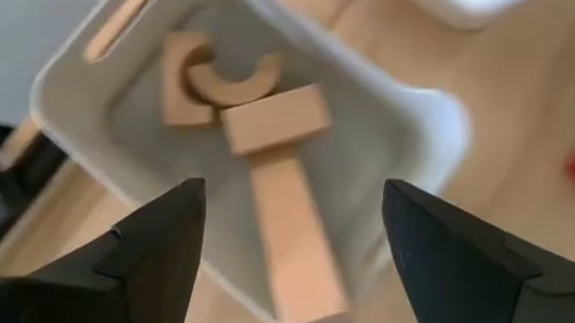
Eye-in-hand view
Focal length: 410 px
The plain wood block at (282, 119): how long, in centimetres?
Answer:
6.5 cm
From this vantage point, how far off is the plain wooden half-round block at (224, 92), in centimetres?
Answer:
26.2 cm
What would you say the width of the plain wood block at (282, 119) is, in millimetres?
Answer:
30 mm
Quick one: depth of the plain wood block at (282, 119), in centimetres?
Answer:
25.7 cm
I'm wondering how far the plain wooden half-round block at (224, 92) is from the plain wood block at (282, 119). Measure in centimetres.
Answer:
4.1 cm
